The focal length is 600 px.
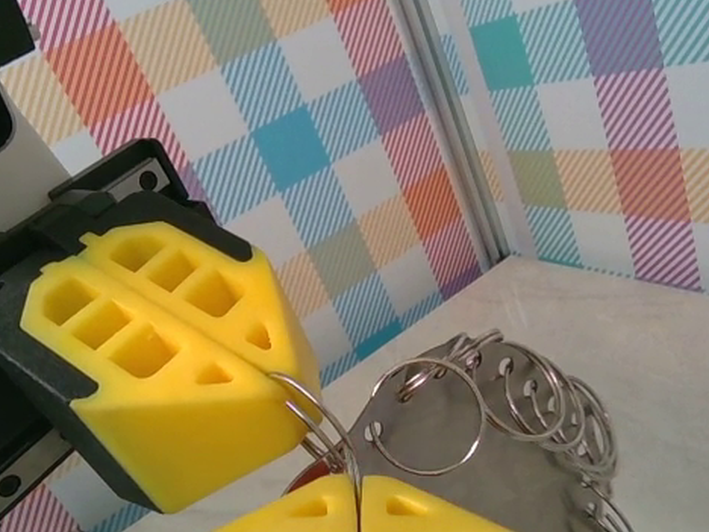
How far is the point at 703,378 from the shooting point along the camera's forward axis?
22.13 inches

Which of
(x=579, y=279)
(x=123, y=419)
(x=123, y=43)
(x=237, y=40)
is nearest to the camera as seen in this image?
(x=123, y=419)

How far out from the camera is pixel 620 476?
50.0 centimetres

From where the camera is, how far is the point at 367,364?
81.4 centimetres

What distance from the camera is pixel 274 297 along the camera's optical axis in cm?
12.2

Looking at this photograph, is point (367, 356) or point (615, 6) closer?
point (615, 6)

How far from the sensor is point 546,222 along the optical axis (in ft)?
2.844

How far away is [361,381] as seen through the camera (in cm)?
78.5

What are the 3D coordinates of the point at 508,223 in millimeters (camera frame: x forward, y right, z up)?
(945, 243, 67)

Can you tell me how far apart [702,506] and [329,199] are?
1.860 feet

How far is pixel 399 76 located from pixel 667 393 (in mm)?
548

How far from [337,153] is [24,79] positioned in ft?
1.269

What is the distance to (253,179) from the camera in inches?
30.77

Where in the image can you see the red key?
[303, 476]

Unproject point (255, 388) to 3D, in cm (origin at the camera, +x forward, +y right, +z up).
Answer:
(10.6, -1.8, -2.2)

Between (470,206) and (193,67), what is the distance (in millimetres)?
466

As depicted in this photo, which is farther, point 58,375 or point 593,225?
point 593,225

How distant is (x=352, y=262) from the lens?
0.873 meters
